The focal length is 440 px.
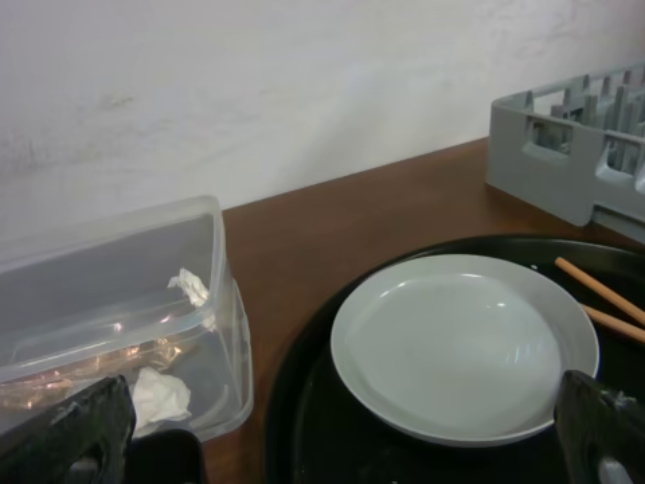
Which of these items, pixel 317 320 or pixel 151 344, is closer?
pixel 151 344

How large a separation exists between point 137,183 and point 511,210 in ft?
1.537

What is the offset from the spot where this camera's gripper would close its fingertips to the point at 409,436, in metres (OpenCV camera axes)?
(0.050, 0.089, 0.177)

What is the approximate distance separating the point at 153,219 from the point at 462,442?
0.309m

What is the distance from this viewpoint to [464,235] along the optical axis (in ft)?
1.523

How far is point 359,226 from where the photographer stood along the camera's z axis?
1.711ft

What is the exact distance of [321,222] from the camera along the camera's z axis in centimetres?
54.8

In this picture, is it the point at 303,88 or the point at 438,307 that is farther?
the point at 303,88

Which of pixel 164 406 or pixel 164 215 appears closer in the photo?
pixel 164 406

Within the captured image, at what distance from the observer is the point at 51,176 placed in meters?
0.547

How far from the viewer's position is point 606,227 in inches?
16.26

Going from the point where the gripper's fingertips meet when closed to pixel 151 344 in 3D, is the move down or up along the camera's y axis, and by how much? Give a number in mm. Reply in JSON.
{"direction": "down", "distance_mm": 28}

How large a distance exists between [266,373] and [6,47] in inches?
17.55

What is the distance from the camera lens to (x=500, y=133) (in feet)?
1.676

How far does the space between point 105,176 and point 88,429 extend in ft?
1.797

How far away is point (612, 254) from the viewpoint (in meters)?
0.366

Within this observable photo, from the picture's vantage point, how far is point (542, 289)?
0.340 metres

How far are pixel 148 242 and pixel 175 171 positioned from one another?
210 millimetres

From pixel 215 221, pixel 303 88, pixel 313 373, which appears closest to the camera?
pixel 313 373

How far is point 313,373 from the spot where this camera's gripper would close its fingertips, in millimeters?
240

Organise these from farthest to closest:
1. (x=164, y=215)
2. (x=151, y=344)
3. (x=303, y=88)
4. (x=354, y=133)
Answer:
(x=354, y=133) > (x=303, y=88) > (x=164, y=215) > (x=151, y=344)

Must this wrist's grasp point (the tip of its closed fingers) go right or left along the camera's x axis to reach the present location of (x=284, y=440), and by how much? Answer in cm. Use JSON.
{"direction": "left", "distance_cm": 2.9}

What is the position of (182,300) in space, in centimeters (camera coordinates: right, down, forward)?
(-13.5, 5.6, 42.9)

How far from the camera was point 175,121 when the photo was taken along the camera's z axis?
0.561 meters

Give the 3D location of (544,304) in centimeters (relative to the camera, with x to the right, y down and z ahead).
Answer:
(17.6, 4.9, 33.4)

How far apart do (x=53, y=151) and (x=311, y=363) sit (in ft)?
1.388

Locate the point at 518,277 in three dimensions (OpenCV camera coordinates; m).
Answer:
(0.165, 0.030, 0.358)
